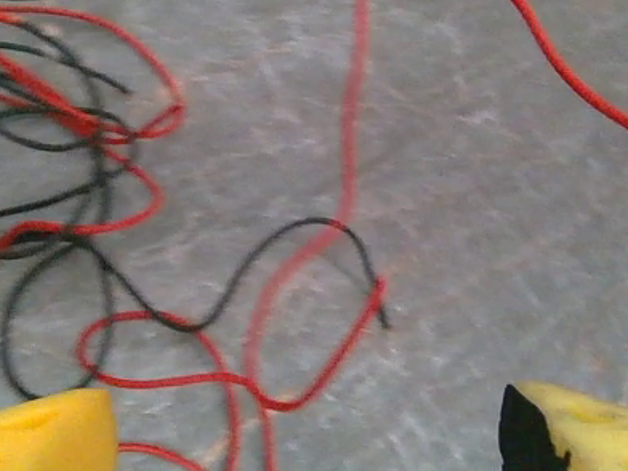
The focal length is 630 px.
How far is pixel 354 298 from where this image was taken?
1.075 ft

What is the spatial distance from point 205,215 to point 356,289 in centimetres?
8.6

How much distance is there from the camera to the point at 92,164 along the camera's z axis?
11.78 inches

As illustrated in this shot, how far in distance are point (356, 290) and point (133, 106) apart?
149mm

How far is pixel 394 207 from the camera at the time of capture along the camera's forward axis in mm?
358

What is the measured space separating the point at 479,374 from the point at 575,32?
0.298 metres

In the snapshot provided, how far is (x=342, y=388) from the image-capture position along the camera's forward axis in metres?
0.308

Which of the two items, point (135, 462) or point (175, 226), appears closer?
point (135, 462)

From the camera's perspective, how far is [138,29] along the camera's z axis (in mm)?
336

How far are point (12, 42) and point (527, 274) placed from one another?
12.22 inches

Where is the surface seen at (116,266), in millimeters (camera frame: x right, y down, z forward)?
(-90, 14, 286)

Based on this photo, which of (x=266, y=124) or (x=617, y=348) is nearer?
(x=266, y=124)

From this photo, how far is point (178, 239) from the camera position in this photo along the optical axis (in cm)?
30.3

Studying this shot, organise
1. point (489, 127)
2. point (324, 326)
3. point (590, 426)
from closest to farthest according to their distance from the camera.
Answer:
point (590, 426), point (324, 326), point (489, 127)

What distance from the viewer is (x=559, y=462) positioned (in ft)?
0.248

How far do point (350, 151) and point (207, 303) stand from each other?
0.124m

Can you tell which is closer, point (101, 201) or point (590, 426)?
point (590, 426)

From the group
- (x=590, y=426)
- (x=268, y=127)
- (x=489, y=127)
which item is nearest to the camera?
(x=590, y=426)

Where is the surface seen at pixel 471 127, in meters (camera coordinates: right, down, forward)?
(0.102, -0.070, 0.405)

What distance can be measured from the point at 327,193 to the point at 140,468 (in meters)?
0.164

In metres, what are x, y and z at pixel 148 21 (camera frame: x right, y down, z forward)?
(-0.092, -0.119, 0.340)

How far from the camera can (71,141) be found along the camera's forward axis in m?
0.300

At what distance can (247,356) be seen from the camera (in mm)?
296
